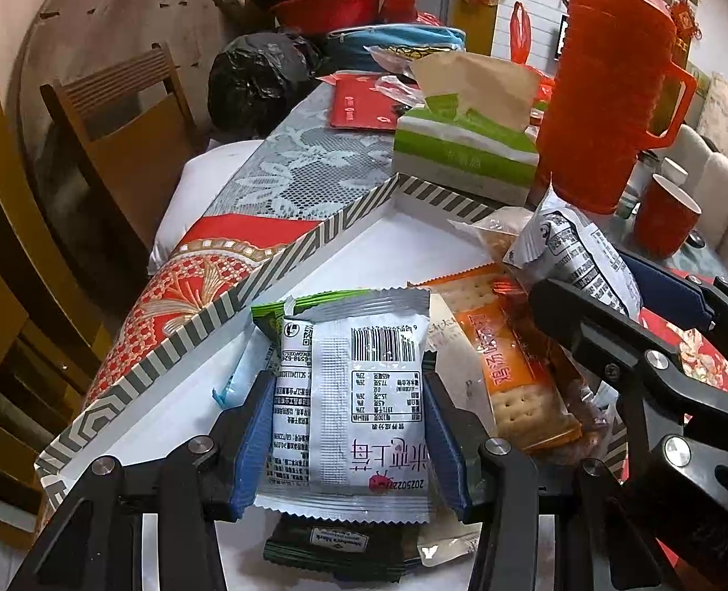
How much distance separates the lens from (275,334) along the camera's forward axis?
16.1cm

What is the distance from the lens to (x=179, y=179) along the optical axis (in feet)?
2.18

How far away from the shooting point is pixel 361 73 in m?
0.83

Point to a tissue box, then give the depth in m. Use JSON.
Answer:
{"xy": [465, 159], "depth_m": 0.319}

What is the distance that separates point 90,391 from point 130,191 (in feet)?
1.66

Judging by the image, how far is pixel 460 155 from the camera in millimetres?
318

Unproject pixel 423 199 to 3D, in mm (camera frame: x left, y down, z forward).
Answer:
(-51, -81, 280)

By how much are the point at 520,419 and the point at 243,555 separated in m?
0.14

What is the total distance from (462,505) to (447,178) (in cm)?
33.5

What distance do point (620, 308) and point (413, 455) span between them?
8.8 cm

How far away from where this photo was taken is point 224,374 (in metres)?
0.17

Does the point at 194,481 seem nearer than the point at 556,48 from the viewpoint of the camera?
Yes

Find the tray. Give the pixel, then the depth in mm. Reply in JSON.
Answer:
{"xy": [219, 326], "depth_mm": 176}

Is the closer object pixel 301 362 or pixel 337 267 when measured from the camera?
pixel 301 362

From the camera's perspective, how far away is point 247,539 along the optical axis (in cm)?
11.9

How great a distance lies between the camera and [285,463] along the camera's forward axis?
0.10 metres

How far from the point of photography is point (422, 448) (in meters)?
0.10

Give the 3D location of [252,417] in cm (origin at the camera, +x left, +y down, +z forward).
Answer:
(3.1, 3.5, 8.9)

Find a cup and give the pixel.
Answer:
(665, 224)

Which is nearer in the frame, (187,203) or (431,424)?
(431,424)

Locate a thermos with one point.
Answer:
[612,77]
